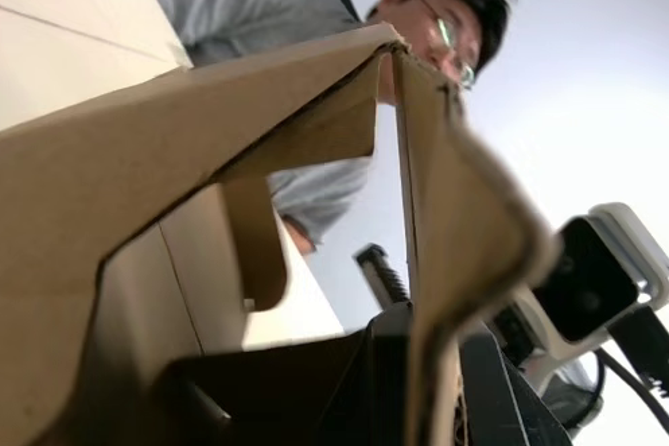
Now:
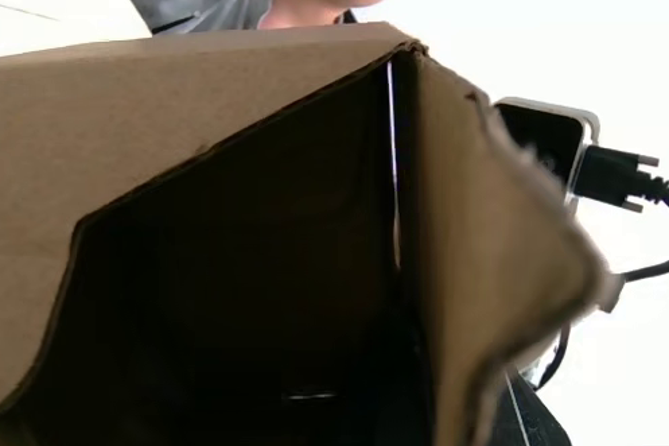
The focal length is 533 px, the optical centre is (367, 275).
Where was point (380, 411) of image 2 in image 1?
on the gripper
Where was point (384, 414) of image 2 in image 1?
on the gripper
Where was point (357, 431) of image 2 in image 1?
on the gripper
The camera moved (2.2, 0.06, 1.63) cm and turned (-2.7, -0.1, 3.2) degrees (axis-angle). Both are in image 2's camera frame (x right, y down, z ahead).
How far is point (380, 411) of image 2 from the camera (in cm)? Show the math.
In image 1: it moves with the camera, so can't triangulate
Estimated depth: about 6.7 cm
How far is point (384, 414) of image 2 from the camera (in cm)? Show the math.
In image 1: it moves with the camera, so can't triangulate
Estimated depth: about 6.7 cm
